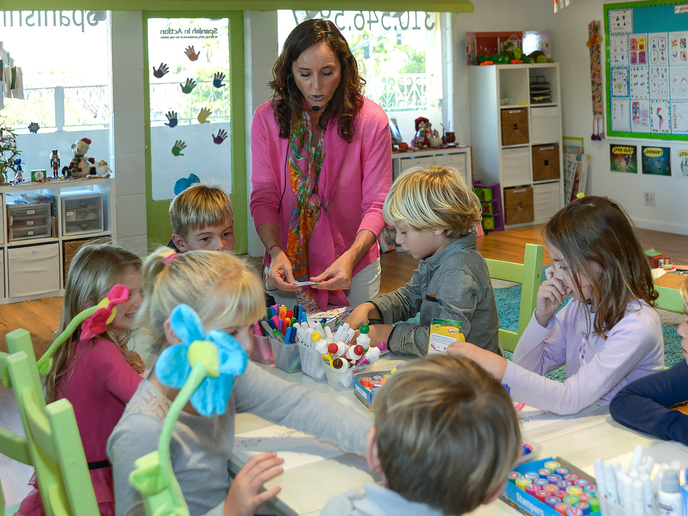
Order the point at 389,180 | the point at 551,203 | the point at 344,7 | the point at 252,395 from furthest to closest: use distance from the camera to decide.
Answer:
the point at 551,203 → the point at 344,7 → the point at 389,180 → the point at 252,395

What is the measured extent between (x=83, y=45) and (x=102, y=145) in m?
0.67

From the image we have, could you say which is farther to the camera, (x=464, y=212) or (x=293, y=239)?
(x=293, y=239)

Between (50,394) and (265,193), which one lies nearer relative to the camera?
(50,394)

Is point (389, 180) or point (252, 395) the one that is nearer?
point (252, 395)

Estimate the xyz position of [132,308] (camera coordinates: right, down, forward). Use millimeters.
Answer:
(-461, 109, 1809)

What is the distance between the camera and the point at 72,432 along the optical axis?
1173 mm

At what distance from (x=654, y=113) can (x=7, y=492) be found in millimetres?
5729

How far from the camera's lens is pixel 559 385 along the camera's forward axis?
1555 millimetres

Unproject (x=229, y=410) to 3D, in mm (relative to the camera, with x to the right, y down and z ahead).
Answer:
(-198, 265, 1428)

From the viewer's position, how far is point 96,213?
5427mm

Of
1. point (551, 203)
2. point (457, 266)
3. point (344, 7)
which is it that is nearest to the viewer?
point (457, 266)

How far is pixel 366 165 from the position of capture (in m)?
2.35

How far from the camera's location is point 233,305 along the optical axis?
1272mm

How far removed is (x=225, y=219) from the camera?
92.7 inches

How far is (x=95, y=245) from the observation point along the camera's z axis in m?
1.90

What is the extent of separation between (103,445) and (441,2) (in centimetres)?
571

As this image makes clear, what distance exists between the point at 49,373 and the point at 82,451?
22.9 inches

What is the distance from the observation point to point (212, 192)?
7.78 ft

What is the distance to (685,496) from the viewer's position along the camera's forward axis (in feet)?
3.41

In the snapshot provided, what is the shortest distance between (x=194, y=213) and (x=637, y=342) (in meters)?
1.27

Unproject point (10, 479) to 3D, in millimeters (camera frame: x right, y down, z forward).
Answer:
(-1118, 744, 2802)

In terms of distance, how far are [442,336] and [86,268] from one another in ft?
2.59
